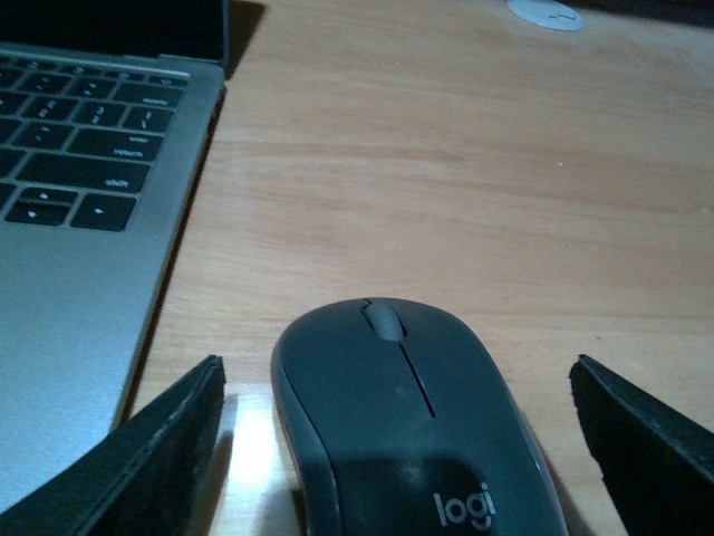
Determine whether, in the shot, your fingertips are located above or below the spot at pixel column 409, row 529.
above
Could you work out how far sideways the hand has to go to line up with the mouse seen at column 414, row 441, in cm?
right 0.4
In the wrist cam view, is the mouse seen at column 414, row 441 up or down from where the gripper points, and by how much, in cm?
down 0.5
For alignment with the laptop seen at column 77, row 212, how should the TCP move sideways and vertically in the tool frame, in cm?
left 10.1, then up 1.4
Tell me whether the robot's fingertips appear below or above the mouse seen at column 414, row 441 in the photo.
above
